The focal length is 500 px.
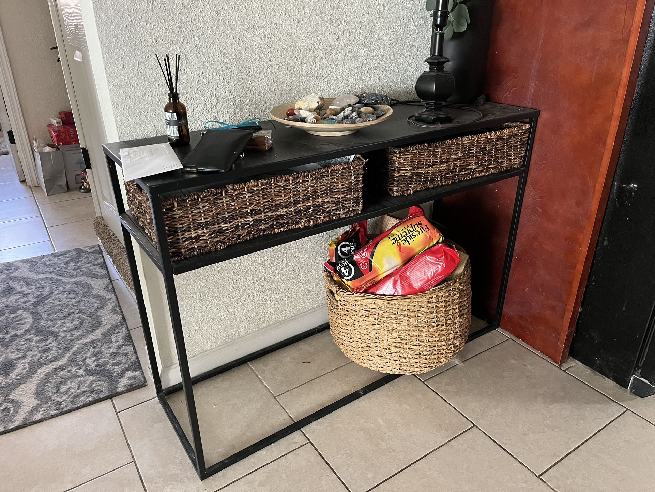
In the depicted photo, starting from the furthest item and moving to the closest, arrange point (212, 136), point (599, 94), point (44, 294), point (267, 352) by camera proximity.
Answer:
point (44, 294) > point (267, 352) > point (599, 94) > point (212, 136)

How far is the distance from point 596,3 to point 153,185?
129 cm

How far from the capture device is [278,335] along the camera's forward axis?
188 centimetres

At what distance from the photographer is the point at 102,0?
1207 millimetres

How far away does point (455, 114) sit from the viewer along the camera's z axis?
156cm

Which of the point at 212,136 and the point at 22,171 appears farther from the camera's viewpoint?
the point at 22,171

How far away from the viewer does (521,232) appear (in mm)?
1790

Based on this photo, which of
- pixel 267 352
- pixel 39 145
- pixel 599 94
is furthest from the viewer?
pixel 39 145

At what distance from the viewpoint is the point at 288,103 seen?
4.91ft

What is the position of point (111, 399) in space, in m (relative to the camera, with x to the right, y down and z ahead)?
(-0.72, 0.51, 1.67)

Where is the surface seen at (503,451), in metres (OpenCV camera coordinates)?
(0.51, 0.59, 1.44)

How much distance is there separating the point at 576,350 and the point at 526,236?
0.45 meters

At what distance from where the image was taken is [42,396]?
1669 millimetres

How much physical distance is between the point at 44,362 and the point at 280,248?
98cm

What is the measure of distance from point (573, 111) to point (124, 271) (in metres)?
1.90

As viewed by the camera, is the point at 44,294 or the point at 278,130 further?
the point at 44,294

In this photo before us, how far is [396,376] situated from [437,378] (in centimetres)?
14

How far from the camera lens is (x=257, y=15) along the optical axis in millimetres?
1415

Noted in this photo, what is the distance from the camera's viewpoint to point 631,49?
52.8 inches

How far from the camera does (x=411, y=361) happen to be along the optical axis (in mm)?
1609

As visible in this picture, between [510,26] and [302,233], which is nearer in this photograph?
[302,233]

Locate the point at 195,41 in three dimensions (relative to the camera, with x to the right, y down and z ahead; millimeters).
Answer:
(-359, -556, 1351)

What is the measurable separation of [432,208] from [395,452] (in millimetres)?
1044
